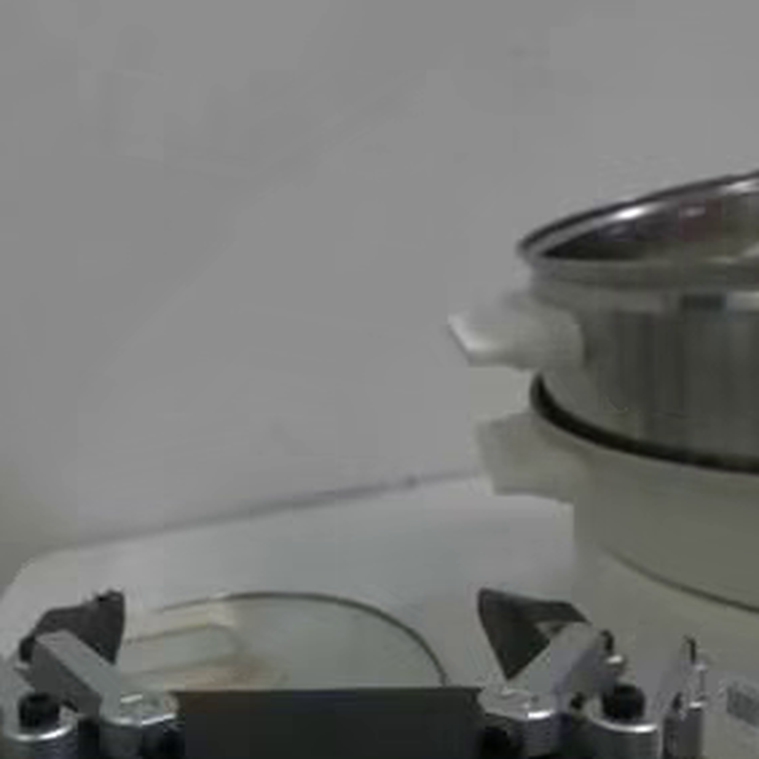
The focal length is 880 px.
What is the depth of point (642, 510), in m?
0.339
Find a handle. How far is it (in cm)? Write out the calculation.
Position in the image: (521, 333)
Endpoints: (451, 332), (580, 332)
Size in pixels = 580 - 451 = 129 px
Physical size ≈ 5.6 cm
Depth = focal length × physical size / size in pixels = 880 × 5.6 / 129 = 38.2 cm
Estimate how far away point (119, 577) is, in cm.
68.8
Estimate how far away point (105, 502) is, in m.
0.769
